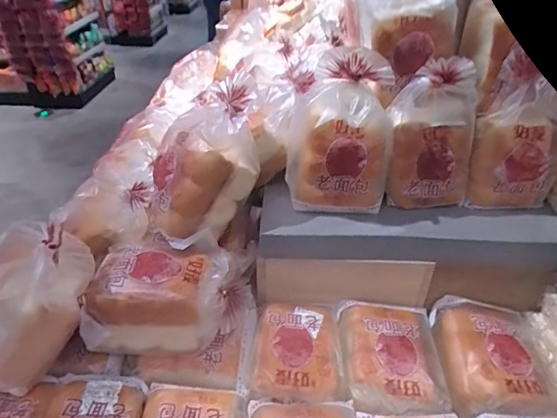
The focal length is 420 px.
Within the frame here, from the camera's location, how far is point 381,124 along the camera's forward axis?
64.3cm

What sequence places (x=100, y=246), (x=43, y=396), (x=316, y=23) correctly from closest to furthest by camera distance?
(x=43, y=396), (x=100, y=246), (x=316, y=23)

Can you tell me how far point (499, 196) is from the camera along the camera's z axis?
0.73m

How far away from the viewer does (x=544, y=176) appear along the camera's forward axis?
2.267ft

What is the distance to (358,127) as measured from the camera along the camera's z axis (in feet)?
2.01

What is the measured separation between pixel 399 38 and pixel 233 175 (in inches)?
13.29

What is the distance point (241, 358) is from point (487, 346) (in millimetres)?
390

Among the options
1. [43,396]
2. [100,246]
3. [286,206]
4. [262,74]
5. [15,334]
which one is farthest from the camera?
[262,74]

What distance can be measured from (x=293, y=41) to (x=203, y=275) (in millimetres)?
605

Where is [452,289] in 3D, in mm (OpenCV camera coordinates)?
(306, 142, 732)

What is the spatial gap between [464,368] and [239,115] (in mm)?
521

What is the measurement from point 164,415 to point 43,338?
0.18 meters

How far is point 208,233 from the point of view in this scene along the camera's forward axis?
0.67 m

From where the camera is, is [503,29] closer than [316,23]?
Yes

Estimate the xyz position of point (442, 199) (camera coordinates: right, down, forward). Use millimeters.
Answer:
(284, -16, 719)

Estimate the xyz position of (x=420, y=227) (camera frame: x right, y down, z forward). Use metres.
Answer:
(0.237, 0.031, 0.691)

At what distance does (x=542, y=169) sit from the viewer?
679 mm

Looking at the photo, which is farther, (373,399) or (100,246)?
(100,246)

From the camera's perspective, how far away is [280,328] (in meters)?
0.68

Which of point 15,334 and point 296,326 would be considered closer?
point 15,334

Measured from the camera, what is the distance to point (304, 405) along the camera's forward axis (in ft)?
1.88

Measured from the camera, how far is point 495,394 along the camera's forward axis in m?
0.60

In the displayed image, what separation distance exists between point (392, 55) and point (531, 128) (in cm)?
25.0
